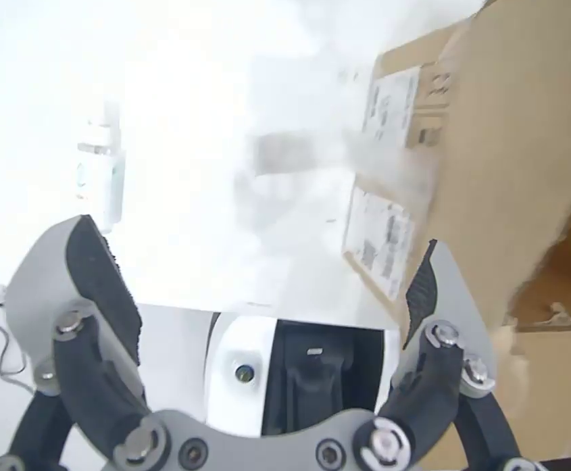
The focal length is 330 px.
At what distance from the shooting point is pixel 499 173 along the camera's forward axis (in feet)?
0.539

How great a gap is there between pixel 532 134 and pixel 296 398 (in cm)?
93.1

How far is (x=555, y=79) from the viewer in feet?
0.429

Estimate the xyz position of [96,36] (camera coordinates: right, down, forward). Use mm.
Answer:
(-189, -200, 300)

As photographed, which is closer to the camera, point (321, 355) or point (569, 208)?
point (569, 208)

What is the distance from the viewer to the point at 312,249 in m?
0.421

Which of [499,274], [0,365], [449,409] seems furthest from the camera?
[0,365]

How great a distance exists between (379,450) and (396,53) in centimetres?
33.9

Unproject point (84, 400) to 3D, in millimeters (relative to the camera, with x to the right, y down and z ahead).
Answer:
(-46, 38, 70)

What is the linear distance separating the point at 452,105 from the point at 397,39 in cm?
18.2

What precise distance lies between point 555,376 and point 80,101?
0.536 meters

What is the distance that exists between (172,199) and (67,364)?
12.32 inches

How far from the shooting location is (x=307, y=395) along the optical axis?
0.917 metres

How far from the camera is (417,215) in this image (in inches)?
10.11

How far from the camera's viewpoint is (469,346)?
3.45 inches

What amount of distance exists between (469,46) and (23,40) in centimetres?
39.6

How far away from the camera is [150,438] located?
57 mm

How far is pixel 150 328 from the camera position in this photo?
1113 mm

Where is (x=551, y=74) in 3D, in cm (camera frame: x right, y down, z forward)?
(11.2, -6.7, 13.3)

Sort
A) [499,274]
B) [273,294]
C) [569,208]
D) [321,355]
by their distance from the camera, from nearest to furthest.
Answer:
[569,208] → [499,274] → [273,294] → [321,355]

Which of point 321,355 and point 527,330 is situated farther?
point 321,355

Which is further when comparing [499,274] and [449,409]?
[499,274]

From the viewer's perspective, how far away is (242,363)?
78.3cm
